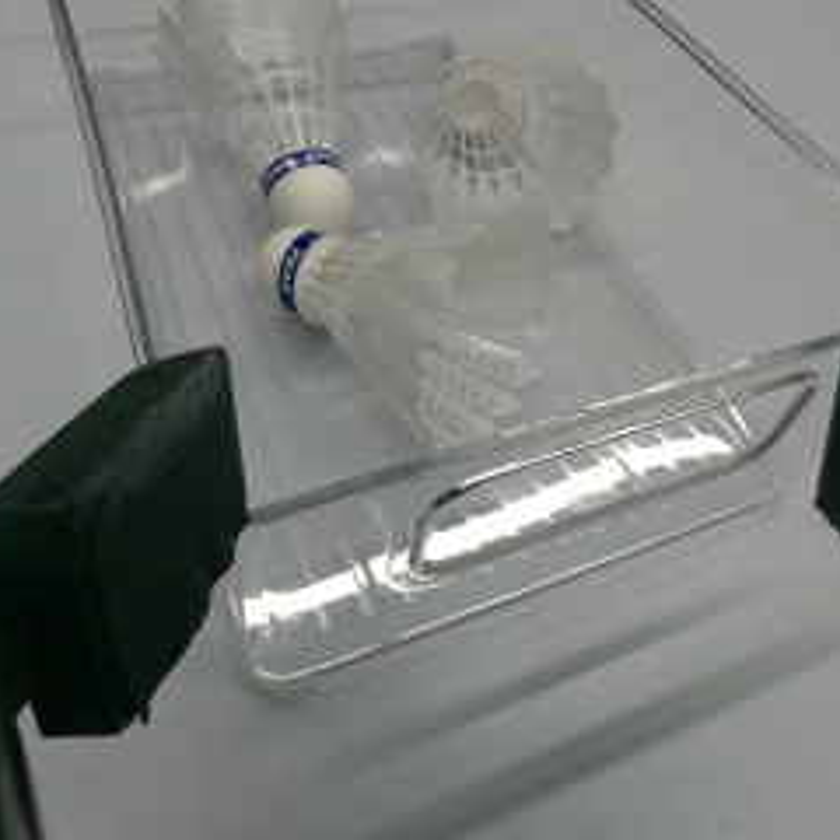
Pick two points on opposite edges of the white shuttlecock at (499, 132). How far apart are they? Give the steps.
True span ~ 6.1 cm
Opposite edges: (431, 124), (608, 146)
Span in the image = sqrt((608 - 431)**2 + (146 - 124)**2) = 178 px
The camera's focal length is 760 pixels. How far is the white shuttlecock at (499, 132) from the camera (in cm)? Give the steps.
Distance from the camera = focal length * true span / span in the image = 760 * 6.1 / 178 = 26.0 cm
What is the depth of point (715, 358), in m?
0.242
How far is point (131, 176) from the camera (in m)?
0.257
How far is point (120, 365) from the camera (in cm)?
20.8
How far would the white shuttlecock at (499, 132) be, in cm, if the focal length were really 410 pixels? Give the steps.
Distance from the camera = focal length * true span / span in the image = 410 * 6.1 / 178 = 14.1 cm
